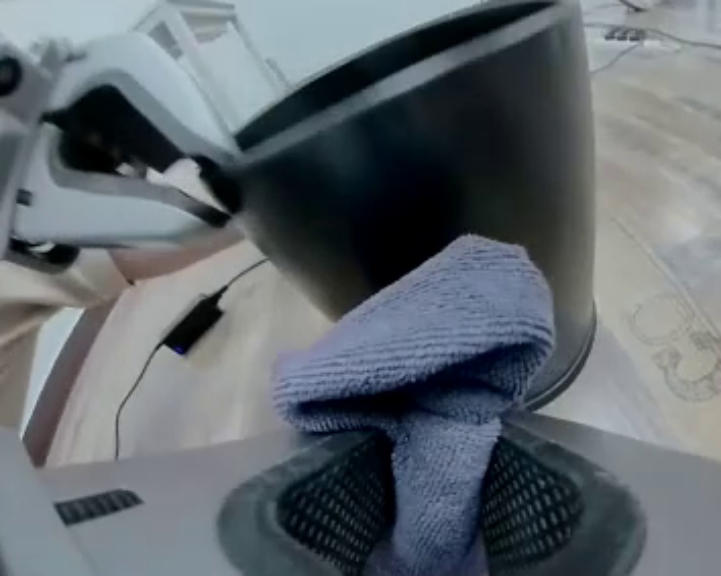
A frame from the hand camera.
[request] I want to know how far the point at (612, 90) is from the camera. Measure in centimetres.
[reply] about 42.5 centimetres
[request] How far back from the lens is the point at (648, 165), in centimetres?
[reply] about 28.2 centimetres
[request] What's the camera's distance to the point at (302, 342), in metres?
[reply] about 0.423 metres
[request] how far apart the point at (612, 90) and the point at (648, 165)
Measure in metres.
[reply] about 0.313 metres
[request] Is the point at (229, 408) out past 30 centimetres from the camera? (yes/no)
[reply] yes
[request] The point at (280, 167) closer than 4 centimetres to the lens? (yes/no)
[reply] no
